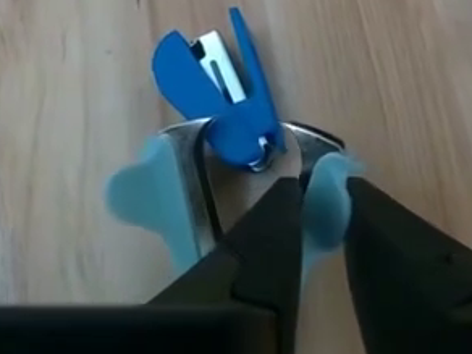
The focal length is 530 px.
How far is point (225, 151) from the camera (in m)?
0.123
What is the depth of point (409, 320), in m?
0.068
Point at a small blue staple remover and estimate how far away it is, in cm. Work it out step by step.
Position in the image: (193, 65)
Edges: (182, 114), (266, 81)
Size in the image = sqrt((266 - 182)^2 + (114 - 81)^2) = 90 px
Physical size: about 2.2 cm
Distance = focal length * physical size / size in the image = 530 * 2.2 / 90 = 13.0 cm
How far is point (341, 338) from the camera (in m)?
0.124
